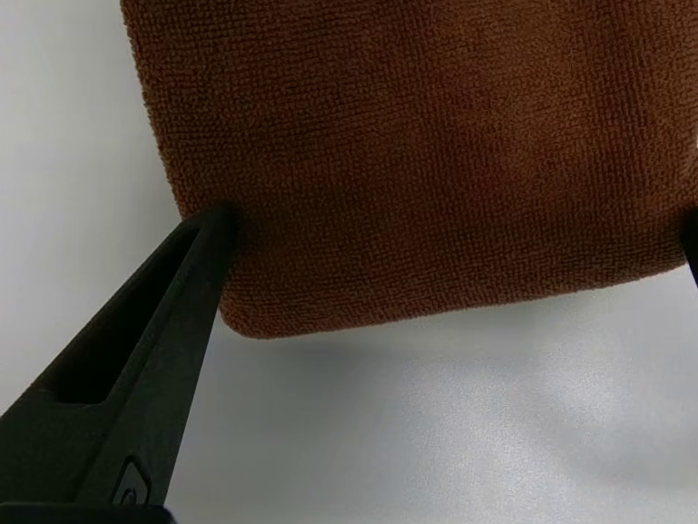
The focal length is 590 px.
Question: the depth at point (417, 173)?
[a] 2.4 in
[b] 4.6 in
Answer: [b] 4.6 in

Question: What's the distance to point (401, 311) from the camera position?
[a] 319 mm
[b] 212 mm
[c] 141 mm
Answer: [c] 141 mm

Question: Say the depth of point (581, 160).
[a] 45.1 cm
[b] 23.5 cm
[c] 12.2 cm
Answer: [c] 12.2 cm

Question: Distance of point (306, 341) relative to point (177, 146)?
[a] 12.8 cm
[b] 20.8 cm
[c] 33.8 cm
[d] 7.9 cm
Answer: [d] 7.9 cm

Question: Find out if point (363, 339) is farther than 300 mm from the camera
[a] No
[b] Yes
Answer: [a] No

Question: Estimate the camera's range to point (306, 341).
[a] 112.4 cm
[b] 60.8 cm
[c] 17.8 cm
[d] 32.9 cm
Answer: [c] 17.8 cm

